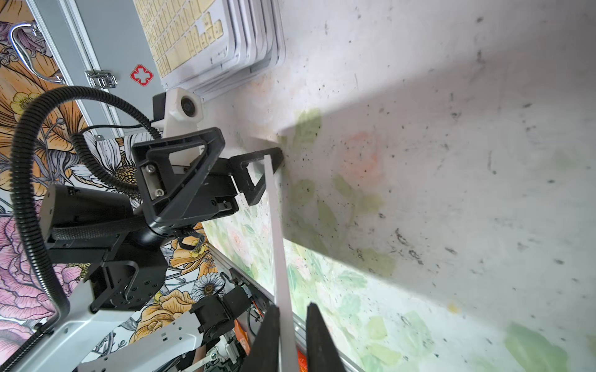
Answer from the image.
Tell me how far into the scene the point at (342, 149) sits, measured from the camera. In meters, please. 0.188 meters
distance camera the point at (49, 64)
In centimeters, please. 50.0 centimeters
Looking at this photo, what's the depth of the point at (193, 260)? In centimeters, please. 74.9 centimeters
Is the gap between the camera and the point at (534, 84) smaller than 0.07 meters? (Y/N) N
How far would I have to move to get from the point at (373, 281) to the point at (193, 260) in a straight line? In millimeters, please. 704 millimeters
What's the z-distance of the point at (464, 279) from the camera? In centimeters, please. 14.9 centimeters
